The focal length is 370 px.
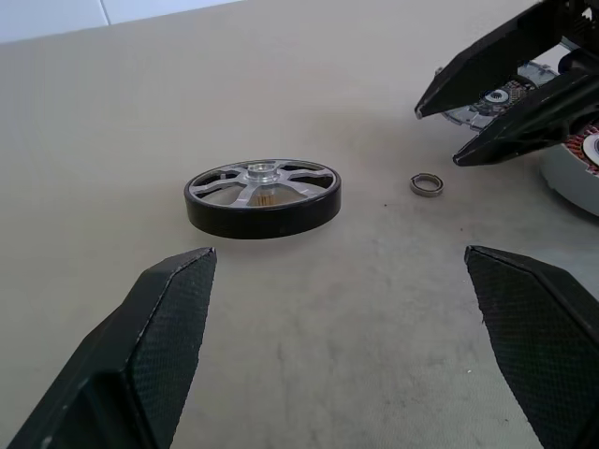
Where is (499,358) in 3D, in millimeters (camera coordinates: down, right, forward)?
(31, 47, 86)

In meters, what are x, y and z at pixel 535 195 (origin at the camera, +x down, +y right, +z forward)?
(-0.018, 0.136, 0.210)

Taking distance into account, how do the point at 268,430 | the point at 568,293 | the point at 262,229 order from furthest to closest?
1. the point at 262,229
2. the point at 268,430
3. the point at 568,293

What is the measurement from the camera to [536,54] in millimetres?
181

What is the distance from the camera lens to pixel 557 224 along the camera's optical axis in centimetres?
19.3

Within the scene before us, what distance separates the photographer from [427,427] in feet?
0.409

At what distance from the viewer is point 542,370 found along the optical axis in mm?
71

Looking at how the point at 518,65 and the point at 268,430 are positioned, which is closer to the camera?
the point at 268,430

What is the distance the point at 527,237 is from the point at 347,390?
0.408 feet

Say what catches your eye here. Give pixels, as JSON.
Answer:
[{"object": "small metal ring", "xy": [427, 183]}]

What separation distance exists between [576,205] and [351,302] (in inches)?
5.57

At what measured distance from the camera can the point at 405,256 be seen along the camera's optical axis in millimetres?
183

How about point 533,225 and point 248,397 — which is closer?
point 248,397

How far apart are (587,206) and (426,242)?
0.091 meters

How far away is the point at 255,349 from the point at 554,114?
15.6 cm

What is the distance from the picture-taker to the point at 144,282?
0.238ft

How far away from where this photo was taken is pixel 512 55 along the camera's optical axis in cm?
18.0

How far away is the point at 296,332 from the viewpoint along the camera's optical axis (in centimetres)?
15.5
